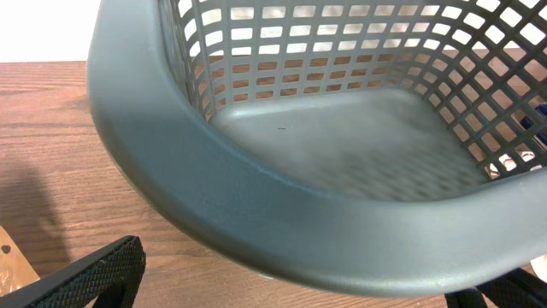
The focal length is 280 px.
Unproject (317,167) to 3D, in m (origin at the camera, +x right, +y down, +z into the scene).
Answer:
(0.055, 0.017, 0.362)

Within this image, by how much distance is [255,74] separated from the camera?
35.5 cm

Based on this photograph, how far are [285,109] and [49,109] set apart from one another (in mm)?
325

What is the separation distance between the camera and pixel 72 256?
28.2 cm

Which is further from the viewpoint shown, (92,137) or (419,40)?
(419,40)

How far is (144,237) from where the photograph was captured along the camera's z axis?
0.994ft

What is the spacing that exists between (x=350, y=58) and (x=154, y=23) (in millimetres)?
368

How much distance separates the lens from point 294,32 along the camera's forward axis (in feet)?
1.107

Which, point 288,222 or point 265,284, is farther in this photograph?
point 265,284

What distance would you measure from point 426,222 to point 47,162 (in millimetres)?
415

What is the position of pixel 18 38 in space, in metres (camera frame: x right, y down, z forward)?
(-0.369, -0.167, 0.395)

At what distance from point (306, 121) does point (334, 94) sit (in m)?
0.076

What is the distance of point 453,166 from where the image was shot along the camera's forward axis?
396 millimetres

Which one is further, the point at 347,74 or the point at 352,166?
the point at 347,74

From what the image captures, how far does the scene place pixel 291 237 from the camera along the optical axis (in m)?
0.048

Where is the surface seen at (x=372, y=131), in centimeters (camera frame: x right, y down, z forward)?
(14.5, -3.4, 41.5)

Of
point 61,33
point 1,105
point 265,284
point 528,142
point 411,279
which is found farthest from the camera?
point 61,33

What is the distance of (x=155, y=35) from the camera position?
0.071m

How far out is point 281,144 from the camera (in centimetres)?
37.4

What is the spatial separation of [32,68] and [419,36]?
0.571m

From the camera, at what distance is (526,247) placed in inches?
2.18

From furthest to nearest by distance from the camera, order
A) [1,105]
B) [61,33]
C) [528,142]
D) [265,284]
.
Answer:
[61,33] > [1,105] > [528,142] > [265,284]

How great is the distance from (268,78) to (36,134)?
1.013ft
